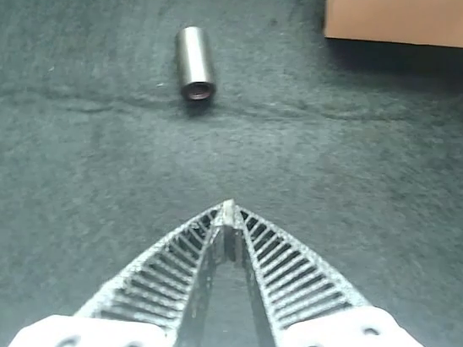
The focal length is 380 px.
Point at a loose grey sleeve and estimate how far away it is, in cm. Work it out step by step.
Position in the image: (196, 62)
Endpoints: (191, 26), (199, 99)
Size in the image = √((199 − 191)² + (99 − 26)²) = 73 px
Real size ≈ 3.7 cm
Distance from the camera = focal length × real size ÷ size in the image = 380 × 3.7 ÷ 73 = 19.3 cm
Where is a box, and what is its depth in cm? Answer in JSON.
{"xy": [422, 18], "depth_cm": 18.4}
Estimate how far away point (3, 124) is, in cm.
18.3
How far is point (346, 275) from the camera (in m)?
0.158
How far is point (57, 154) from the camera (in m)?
0.177
